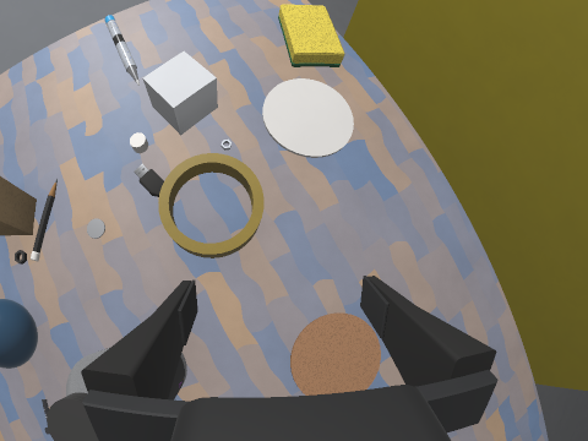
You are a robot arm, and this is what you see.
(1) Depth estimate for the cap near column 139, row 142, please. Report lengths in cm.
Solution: The image puts the cap near column 139, row 142 at a depth of 29.1 centimeters.
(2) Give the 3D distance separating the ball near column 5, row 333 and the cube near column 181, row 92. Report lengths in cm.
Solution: distance from the ball near column 5, row 333 to the cube near column 181, row 92 is roughly 26.9 centimeters
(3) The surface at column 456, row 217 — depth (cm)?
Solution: The surface at column 456, row 217 has a depth from the camera of 35.4 centimeters.
